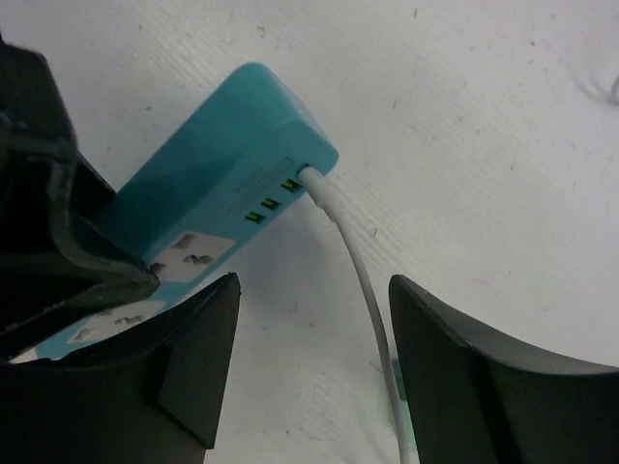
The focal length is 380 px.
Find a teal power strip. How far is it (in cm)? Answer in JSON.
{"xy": [222, 178], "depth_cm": 13.3}
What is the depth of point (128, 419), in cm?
6.3
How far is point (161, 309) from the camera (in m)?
0.188
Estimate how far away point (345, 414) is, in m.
0.232
